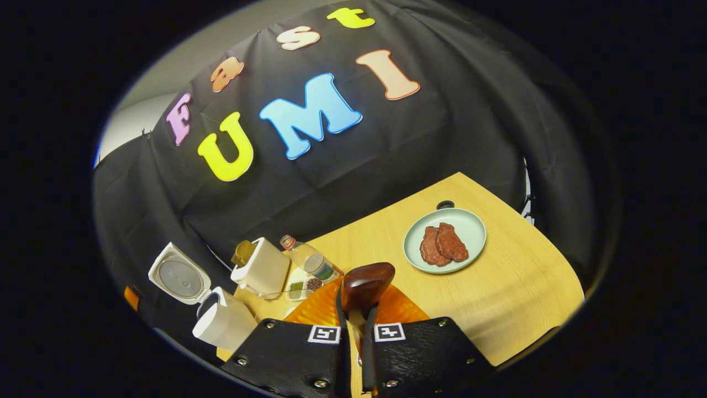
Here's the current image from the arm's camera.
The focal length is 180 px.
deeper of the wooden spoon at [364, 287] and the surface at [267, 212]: The surface at [267, 212].
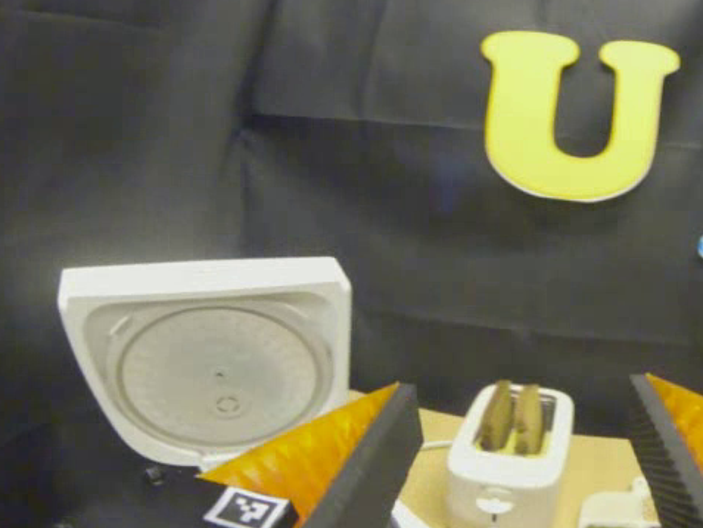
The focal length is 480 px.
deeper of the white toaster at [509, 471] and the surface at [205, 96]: The surface at [205, 96].
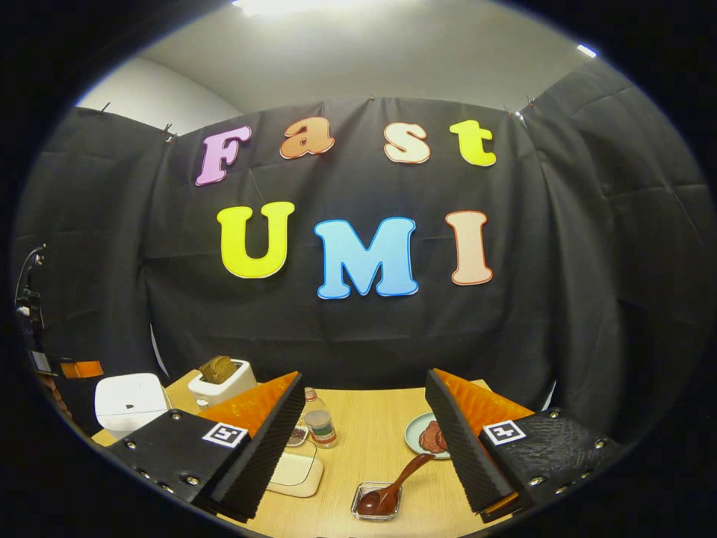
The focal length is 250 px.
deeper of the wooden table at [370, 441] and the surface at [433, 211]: The surface at [433, 211].
